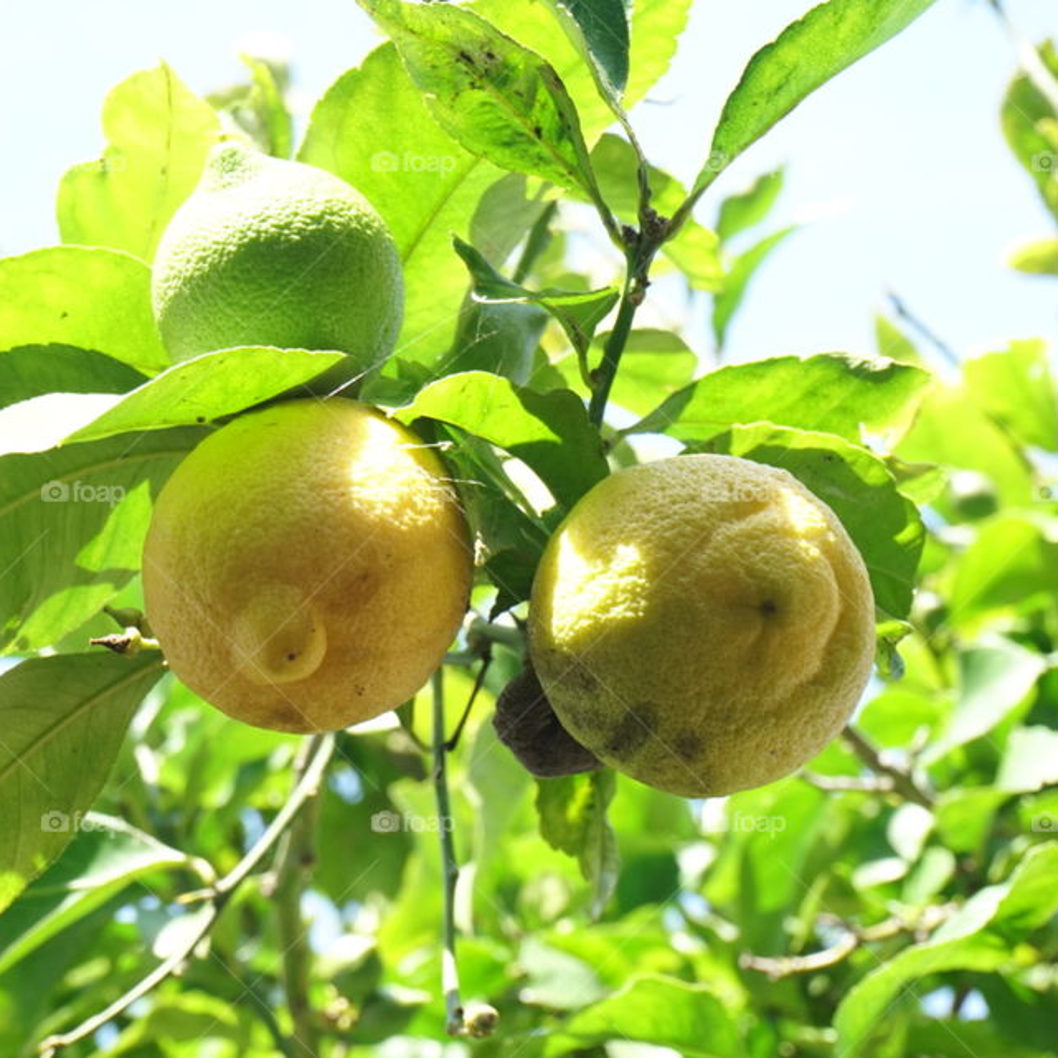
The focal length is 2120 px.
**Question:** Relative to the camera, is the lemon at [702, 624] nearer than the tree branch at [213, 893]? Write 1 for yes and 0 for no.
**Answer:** 1

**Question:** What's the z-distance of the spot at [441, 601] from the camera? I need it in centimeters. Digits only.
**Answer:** 40.7

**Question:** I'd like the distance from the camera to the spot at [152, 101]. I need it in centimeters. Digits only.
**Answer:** 48.6

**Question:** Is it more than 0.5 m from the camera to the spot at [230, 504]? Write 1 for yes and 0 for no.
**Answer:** 0

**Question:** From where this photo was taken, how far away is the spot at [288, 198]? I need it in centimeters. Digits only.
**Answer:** 41.7

